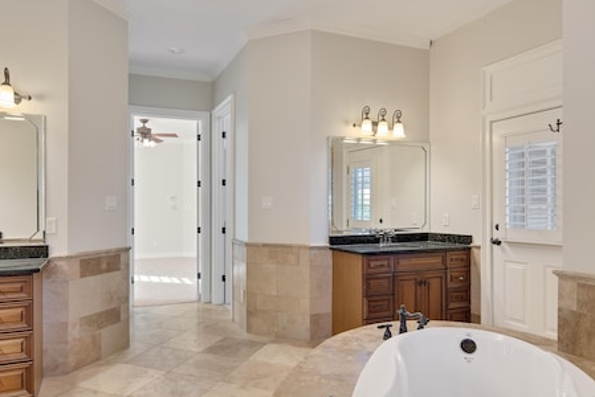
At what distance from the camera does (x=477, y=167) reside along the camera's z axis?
13.2 feet

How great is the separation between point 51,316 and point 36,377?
500mm

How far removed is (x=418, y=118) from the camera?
449 centimetres

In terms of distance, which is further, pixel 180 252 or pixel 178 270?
pixel 180 252

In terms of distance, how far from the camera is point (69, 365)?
2956 mm

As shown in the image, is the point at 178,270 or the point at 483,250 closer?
the point at 483,250

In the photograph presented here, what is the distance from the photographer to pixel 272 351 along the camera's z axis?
356cm

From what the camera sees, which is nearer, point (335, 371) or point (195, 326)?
point (335, 371)

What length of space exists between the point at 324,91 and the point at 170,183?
19.8ft

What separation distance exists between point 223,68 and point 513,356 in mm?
4127

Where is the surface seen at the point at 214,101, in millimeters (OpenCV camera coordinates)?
(-1052, -1206, 5297)

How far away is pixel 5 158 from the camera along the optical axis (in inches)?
115

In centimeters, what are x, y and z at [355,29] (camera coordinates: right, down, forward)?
(54, -159, 415)

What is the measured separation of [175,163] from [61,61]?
20.6 ft

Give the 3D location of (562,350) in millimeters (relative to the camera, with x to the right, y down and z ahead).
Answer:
(1447, 837, 2374)

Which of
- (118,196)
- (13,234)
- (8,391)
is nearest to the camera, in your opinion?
(8,391)

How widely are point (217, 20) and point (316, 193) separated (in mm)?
1811

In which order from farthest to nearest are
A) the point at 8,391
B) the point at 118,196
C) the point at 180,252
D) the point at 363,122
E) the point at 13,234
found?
the point at 180,252 → the point at 363,122 → the point at 118,196 → the point at 13,234 → the point at 8,391

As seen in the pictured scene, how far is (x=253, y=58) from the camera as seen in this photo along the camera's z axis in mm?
4142

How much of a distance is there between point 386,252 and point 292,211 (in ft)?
3.07

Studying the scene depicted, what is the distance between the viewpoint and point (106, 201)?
11.1ft

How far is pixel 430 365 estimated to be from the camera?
7.36 ft

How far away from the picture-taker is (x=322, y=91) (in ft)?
13.2
